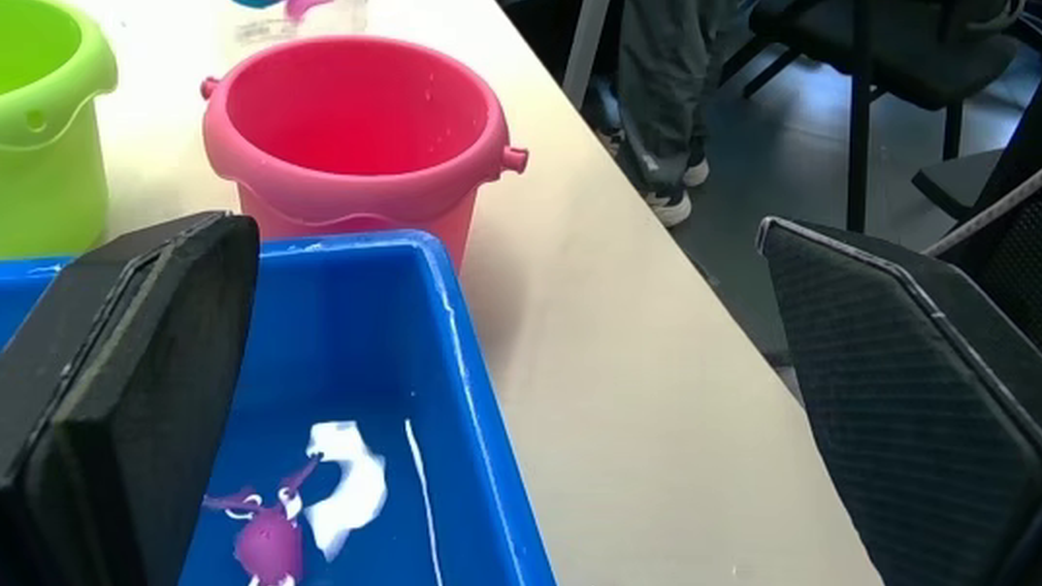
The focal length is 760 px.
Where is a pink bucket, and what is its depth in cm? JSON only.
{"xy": [344, 148], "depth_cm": 32.8}
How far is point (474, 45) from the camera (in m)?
0.54
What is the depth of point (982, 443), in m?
0.06
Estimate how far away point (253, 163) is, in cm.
25.0
